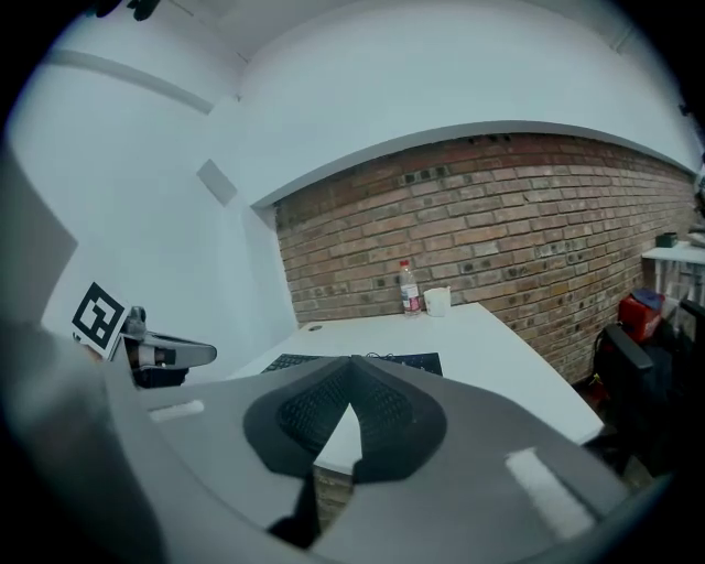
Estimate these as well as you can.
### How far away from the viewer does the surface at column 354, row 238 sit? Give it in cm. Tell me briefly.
Maybe 72.9 cm.

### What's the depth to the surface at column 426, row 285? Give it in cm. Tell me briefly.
64.8 cm, roughly.

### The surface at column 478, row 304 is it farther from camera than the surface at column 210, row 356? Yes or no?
Yes.

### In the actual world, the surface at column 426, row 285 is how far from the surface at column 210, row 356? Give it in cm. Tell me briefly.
My estimate is 69.1 cm.

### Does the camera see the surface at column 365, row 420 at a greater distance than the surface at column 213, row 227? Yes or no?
No.

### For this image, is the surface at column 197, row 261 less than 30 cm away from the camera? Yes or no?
No.

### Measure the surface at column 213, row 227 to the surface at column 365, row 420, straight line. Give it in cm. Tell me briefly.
96.3 cm

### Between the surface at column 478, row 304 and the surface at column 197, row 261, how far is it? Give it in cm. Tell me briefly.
Just about 119.8 cm.

